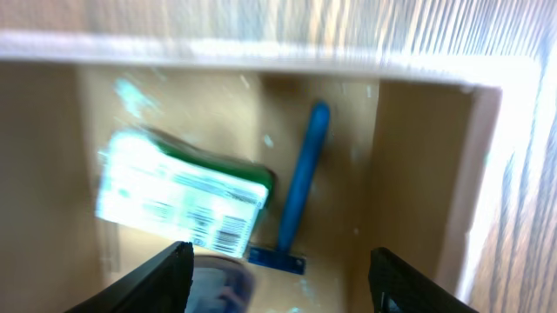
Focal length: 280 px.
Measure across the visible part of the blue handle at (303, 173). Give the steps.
Actual size: about 10.3 cm
Edges: (281, 251), (324, 103)
Apparent size = sqrt((324 - 281)^2 + (251 - 103)^2) = 154 px
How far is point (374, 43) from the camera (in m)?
0.16
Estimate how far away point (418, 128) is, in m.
0.12
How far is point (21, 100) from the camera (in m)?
0.13
